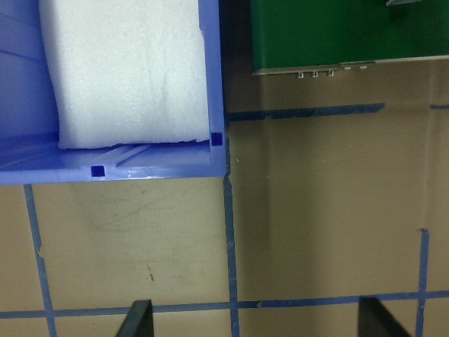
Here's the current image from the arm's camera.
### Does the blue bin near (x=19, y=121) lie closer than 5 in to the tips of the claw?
No.

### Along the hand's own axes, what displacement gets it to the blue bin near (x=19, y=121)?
8.0 in to the left, 3.7 in up, 6.9 in forward.

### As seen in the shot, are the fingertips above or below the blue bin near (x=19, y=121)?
Below.

